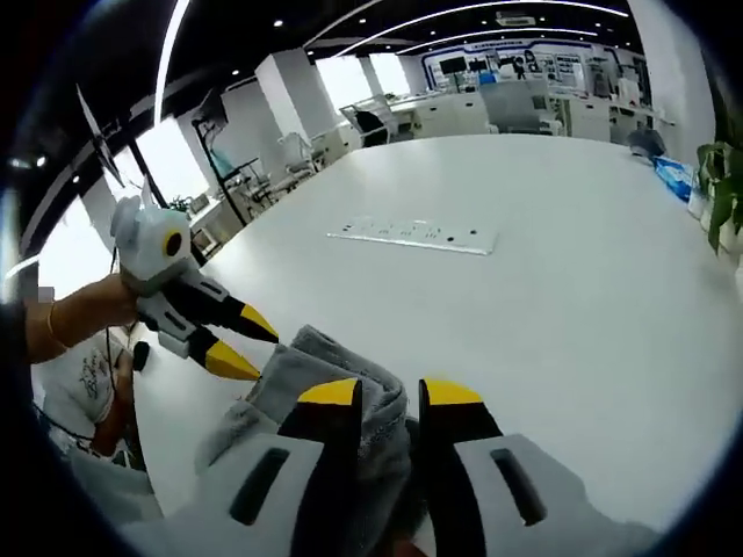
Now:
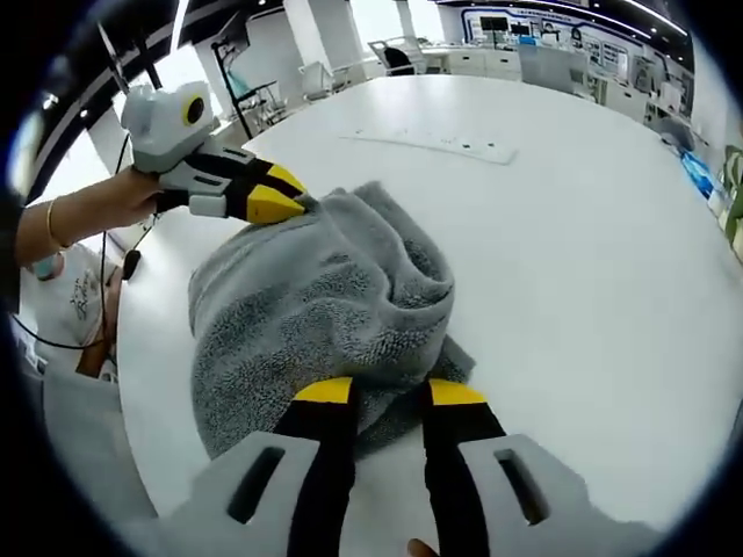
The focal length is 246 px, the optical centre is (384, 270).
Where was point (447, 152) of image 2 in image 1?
[432, 249]
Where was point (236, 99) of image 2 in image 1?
[221, 178]
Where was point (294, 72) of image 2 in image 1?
[274, 144]
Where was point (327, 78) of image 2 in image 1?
[306, 148]
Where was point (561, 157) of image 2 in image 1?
[542, 225]
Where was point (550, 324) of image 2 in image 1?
[541, 415]
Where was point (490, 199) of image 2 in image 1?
[479, 300]
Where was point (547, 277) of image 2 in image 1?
[536, 373]
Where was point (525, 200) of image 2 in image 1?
[511, 293]
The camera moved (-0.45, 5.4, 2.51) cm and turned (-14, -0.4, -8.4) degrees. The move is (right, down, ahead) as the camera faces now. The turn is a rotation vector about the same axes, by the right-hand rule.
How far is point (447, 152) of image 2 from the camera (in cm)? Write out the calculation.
In image 1: (432, 249)
Lens distortion: too large to triangulate
Estimated depth ≈ 27.5 cm
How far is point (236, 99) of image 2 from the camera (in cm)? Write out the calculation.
In image 1: (221, 178)
Lens distortion: too large to triangulate
Estimated depth ≈ 124.8 cm
